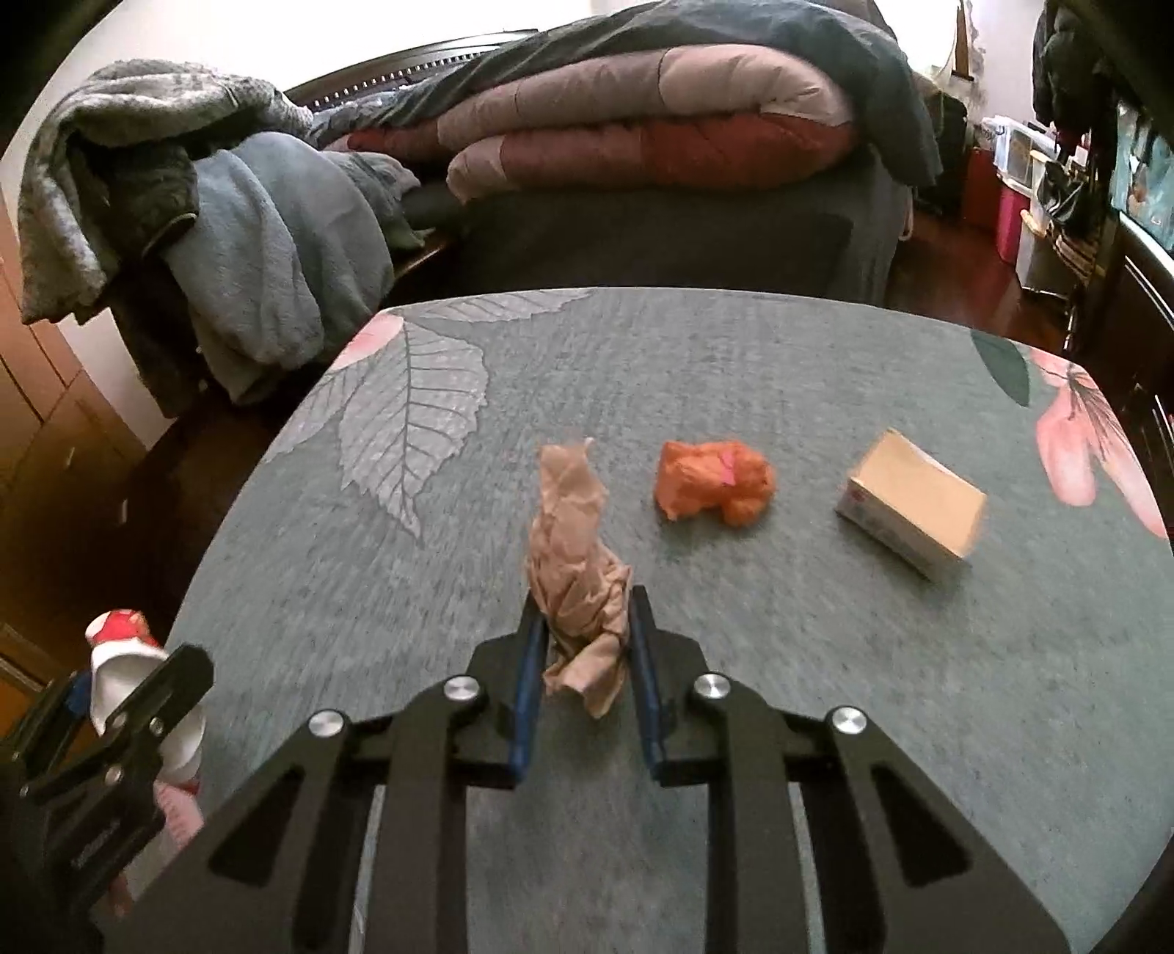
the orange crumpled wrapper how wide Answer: 2.5 centimeters
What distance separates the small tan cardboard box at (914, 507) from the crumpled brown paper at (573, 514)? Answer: 11.4 centimeters
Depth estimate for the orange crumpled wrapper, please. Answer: 14.4 centimeters
